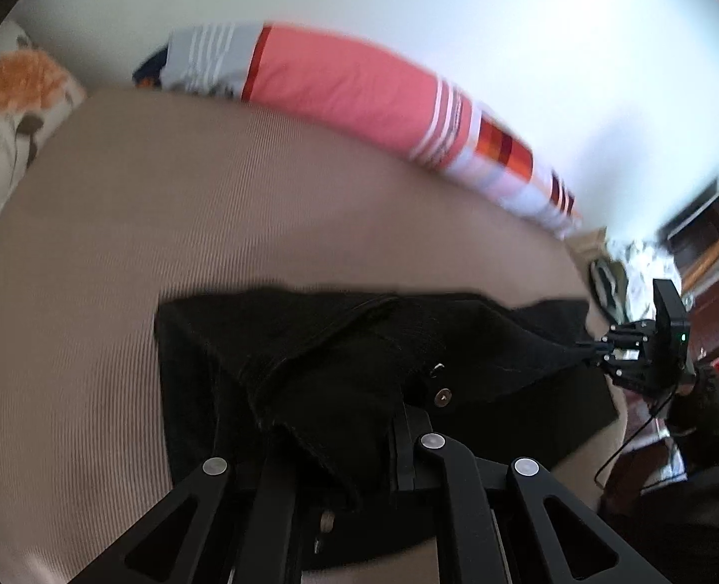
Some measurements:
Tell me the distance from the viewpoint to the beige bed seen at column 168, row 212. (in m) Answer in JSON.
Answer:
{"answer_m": 0.242}
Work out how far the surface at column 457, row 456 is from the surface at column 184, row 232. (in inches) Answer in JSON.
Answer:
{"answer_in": 10.6}
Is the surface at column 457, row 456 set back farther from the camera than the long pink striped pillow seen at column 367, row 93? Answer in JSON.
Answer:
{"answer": false}
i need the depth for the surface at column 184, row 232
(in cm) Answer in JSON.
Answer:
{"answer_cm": 24.2}
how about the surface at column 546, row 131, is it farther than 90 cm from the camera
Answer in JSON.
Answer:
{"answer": false}
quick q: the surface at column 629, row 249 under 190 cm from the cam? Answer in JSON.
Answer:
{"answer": true}
